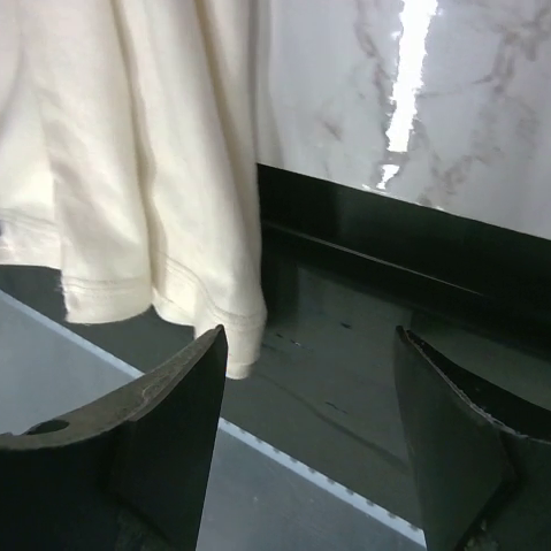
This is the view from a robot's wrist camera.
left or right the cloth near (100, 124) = Left.
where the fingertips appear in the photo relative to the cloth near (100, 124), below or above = Below.
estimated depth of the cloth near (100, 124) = 15.7 cm.
